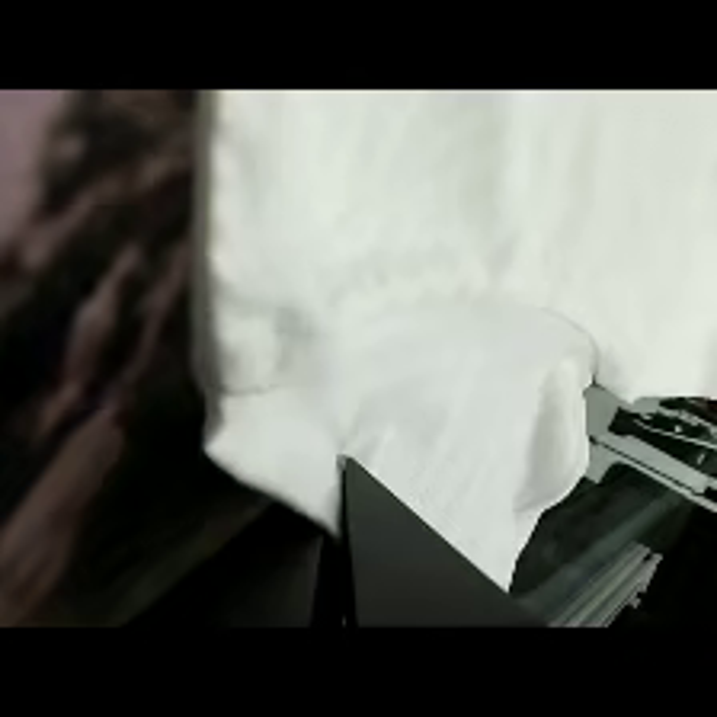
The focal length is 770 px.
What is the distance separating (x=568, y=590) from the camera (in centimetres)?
55.7

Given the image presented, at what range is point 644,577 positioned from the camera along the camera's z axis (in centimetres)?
76.7

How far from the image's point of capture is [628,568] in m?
0.722

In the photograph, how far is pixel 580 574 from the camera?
573 mm

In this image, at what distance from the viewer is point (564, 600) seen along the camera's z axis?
0.565 metres
